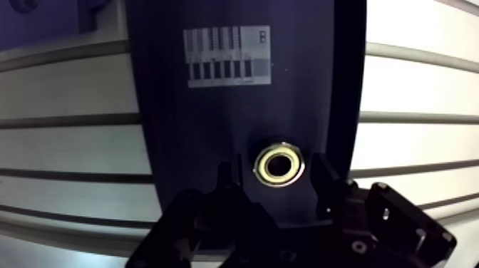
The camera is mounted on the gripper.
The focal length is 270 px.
**Actual length of the white label, please.**
5.0 centimetres

